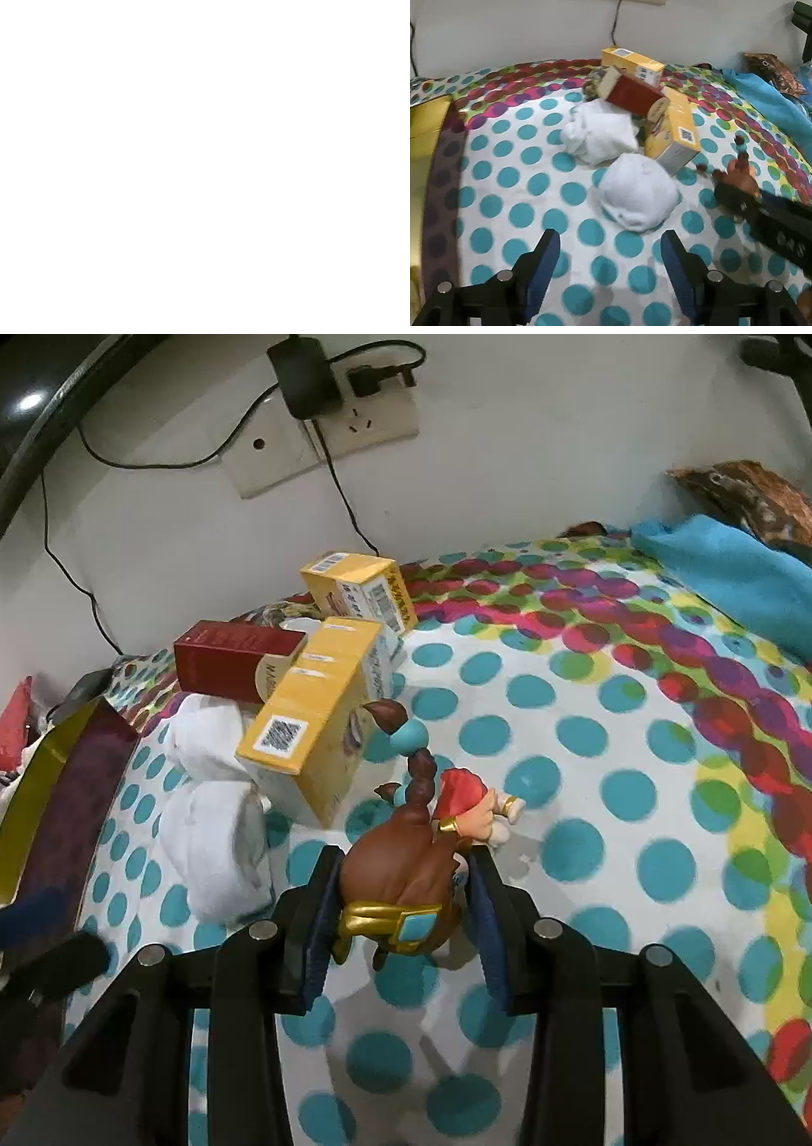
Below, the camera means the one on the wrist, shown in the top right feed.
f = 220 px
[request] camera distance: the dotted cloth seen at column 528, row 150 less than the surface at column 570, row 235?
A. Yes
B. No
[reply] B
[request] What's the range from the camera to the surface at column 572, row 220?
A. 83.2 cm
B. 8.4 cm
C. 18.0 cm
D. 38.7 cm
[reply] C
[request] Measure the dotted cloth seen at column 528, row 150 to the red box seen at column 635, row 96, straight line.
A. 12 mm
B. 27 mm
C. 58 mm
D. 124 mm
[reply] D
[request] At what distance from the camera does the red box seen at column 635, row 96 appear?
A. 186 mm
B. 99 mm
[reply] A
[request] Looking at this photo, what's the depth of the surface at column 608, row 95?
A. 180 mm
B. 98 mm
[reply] A
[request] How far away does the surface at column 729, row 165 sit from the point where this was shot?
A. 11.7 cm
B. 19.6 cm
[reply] B
